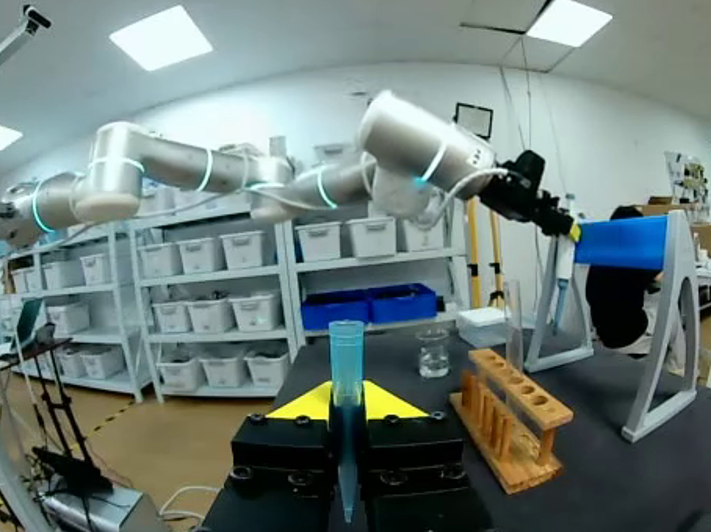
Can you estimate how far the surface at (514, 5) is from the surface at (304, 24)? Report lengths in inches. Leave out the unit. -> 60.2
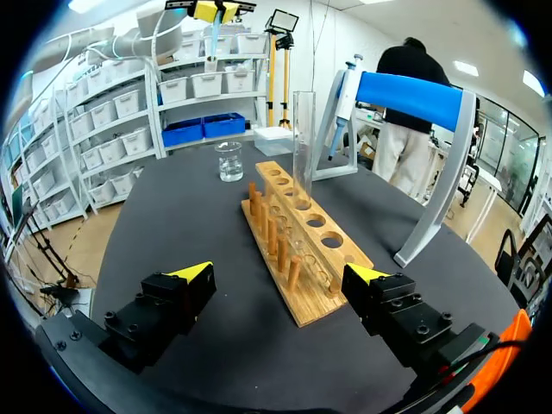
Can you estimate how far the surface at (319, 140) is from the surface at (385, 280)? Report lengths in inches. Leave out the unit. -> 14.5
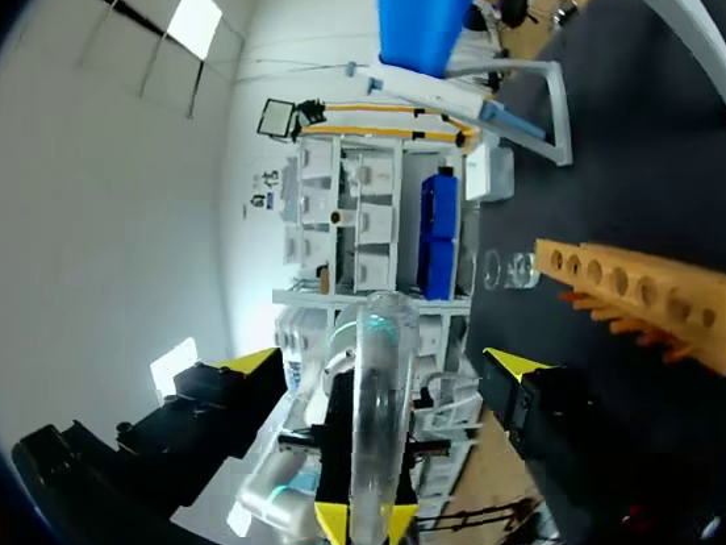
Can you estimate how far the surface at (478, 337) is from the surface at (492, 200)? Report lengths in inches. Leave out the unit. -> 13.9
